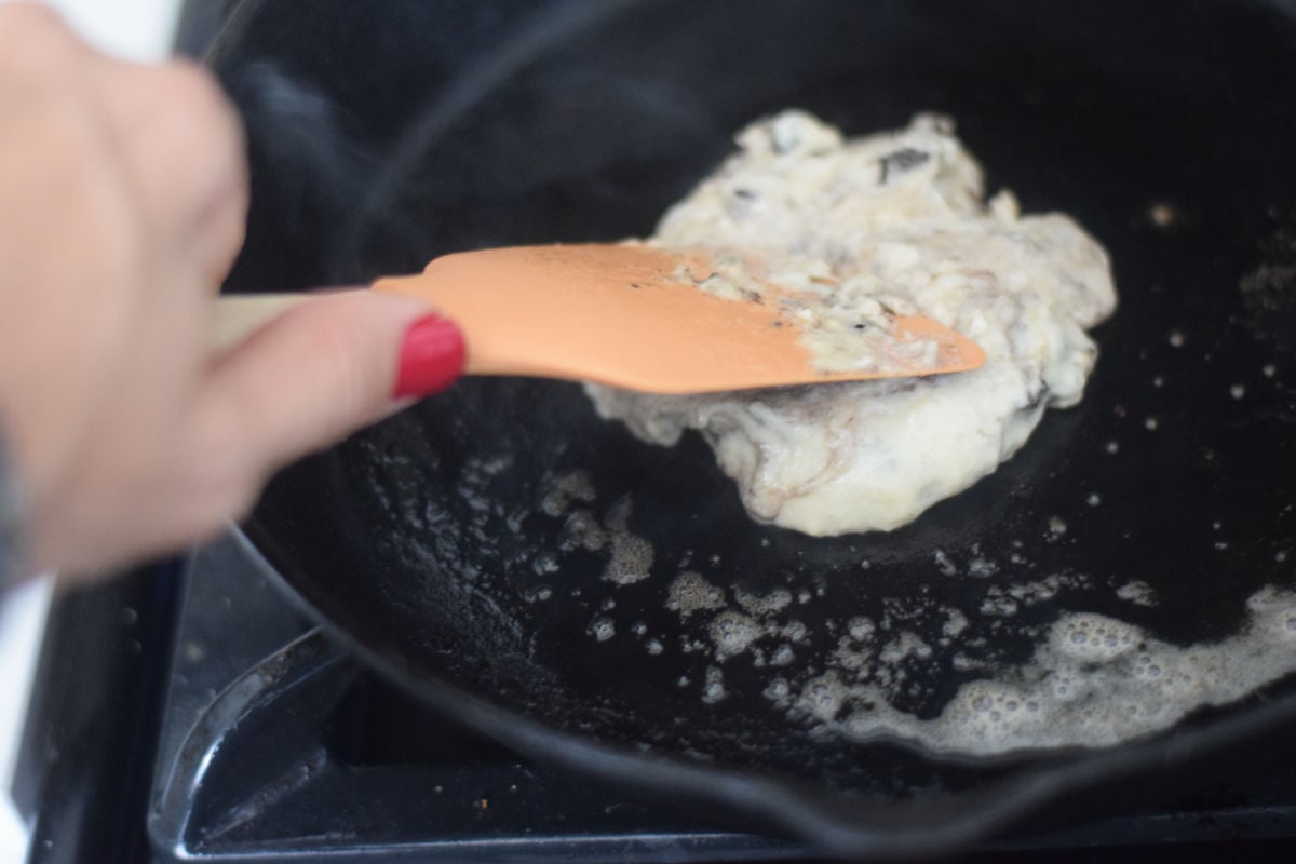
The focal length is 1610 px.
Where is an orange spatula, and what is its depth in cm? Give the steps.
Location: (626, 322)
Edge pixels: (227, 296), (984, 358)
Size in the image = sqrt((984 - 227)**2 + (358 - 296)**2) = 760 px
Physical size ~ 13.0 cm
Distance from the camera = focal length * physical size / size in the image = 1610 * 13.0 / 760 = 27.5 cm
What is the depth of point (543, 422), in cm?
31.6
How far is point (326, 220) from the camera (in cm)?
33.6
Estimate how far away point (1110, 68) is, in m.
0.357
